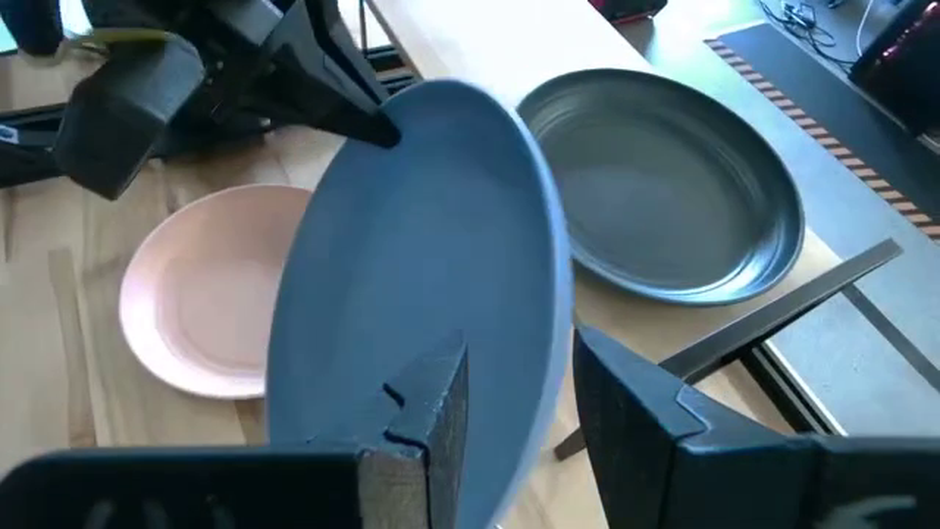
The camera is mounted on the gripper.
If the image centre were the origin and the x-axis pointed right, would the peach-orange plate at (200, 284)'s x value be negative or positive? negative
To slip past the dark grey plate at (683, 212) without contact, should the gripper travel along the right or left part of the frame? left
